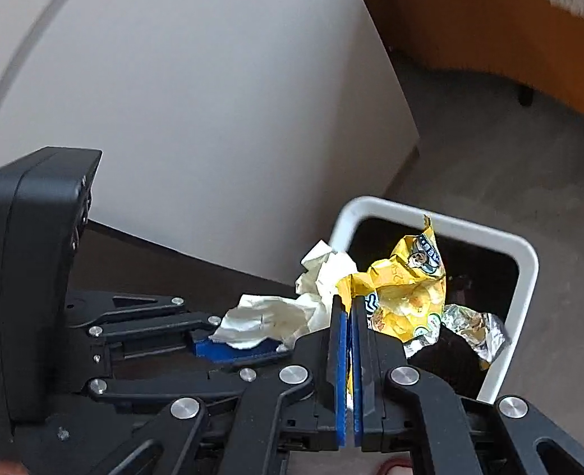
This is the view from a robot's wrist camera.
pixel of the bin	[523, 272]
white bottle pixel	no white bottle visible
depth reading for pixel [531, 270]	0.250 m
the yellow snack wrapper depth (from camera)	0.134 m
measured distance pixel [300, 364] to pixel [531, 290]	0.259 m
